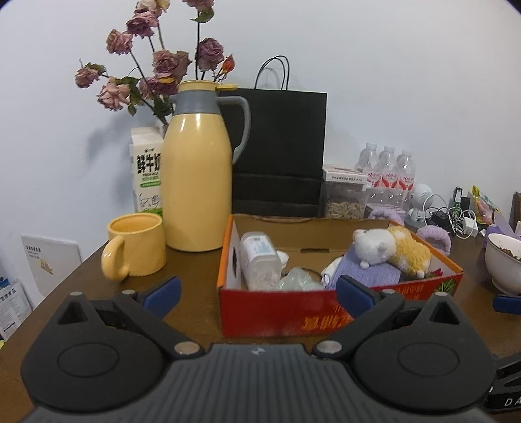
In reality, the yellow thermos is 13.5 cm wide.
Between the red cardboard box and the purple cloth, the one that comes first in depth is the red cardboard box.
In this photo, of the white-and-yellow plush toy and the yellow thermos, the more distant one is the yellow thermos.
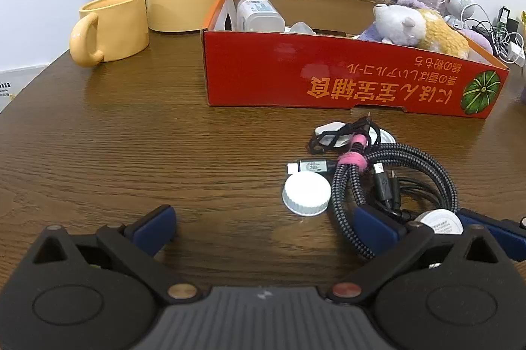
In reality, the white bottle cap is 2.9 cm wide.
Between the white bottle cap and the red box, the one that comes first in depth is the white bottle cap.
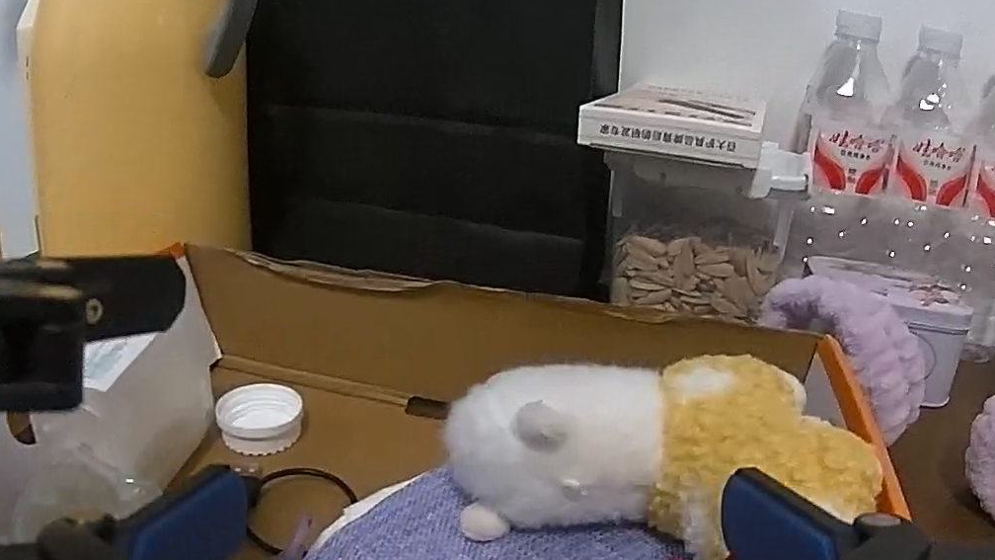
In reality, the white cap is 4.0 cm wide.
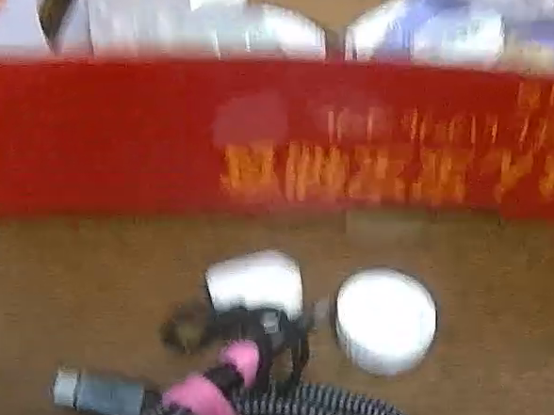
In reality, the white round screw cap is 3.3 cm wide.
